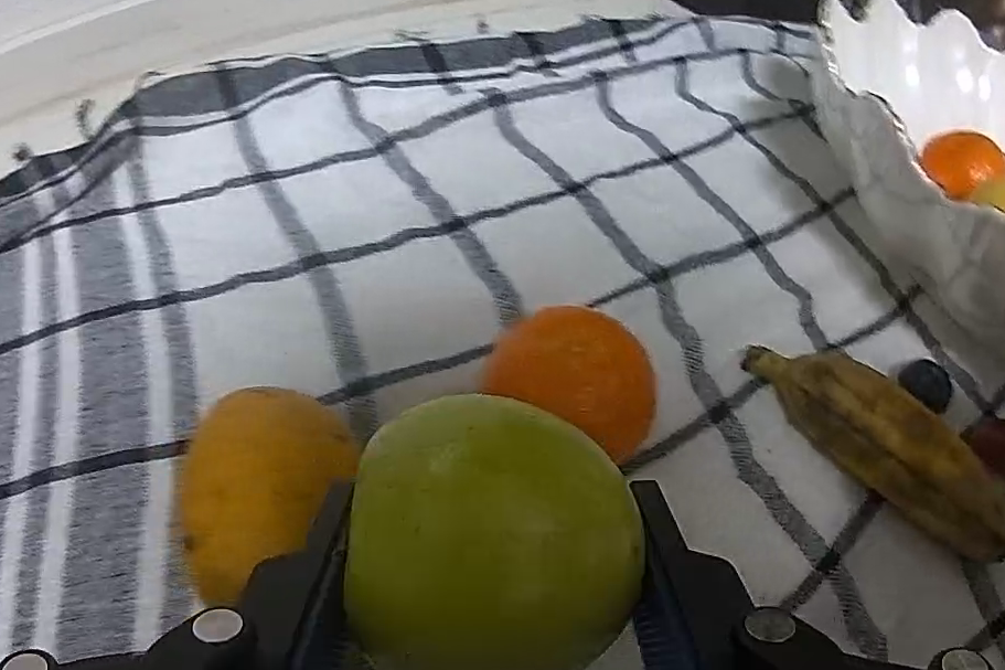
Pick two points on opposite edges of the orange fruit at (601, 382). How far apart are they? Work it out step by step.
Physical span ≈ 4.3 cm
Opposite edges: (505, 331), (654, 411)
Span in the image = sqrt((654 - 505)^2 + (411 - 331)^2) = 169 px
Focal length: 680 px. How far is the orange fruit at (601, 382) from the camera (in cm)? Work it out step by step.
Depth = focal length * physical span / span in the image = 680 * 4.3 / 169 = 17.3 cm
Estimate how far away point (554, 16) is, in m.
0.390
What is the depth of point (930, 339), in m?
0.222
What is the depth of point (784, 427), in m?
0.193
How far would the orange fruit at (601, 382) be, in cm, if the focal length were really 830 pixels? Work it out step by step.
Depth = focal length * physical span / span in the image = 830 * 4.3 / 169 = 21.1 cm
